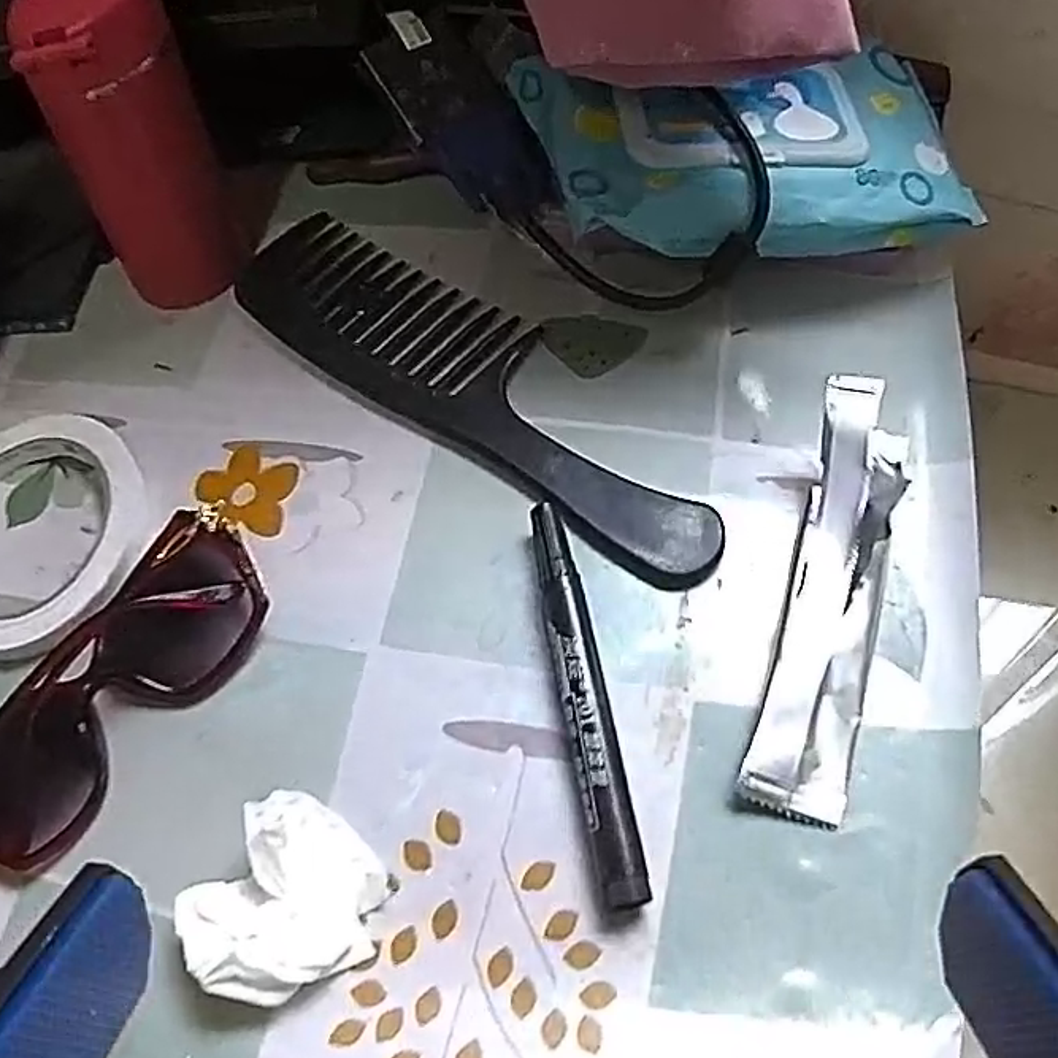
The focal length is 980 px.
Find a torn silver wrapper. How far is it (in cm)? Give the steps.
Pixel: (820, 633)
Endpoints: (787, 590), (881, 609)
Apparent size = sqrt((881 - 787)^2 + (609 - 590)^2) = 96 px
Real size ≈ 3.1 cm
Depth = focal length * real size / apparent size = 980 * 3.1 / 96 = 31.6 cm
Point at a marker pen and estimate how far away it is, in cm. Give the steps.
Pixel: (590, 713)
Endpoints: (547, 502), (627, 920)
Apparent size = sqrt((627 - 547)^2 + (920 - 502)^2) = 426 px
Real size ≈ 13.4 cm
Depth = focal length * real size / apparent size = 980 * 13.4 / 426 = 30.8 cm
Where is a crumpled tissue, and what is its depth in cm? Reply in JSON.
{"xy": [281, 919], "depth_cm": 26.1}
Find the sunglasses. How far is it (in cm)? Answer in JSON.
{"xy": [99, 697], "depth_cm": 31.3}
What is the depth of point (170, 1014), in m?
0.261
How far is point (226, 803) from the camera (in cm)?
29.5
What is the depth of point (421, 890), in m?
0.280
